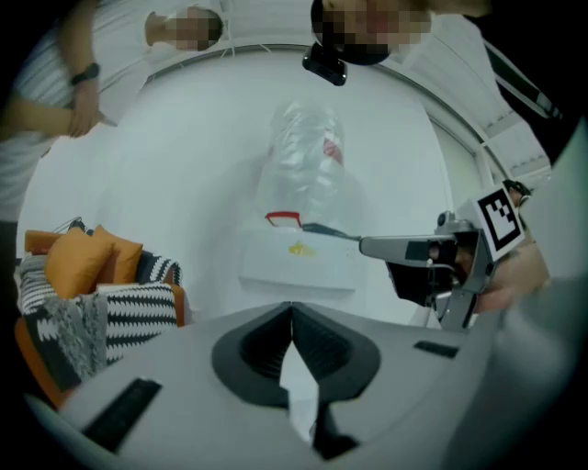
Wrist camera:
From the viewpoint of this photo, point [324, 150] is 336 millimetres away.
The distance separating point [243, 140] and point [226, 267] is roughly 648 millimetres.
Depth comparison of point [186, 265] and point [290, 107]: the farther is point [186, 265].
From the lens, point [243, 140] is about 631 millimetres away.
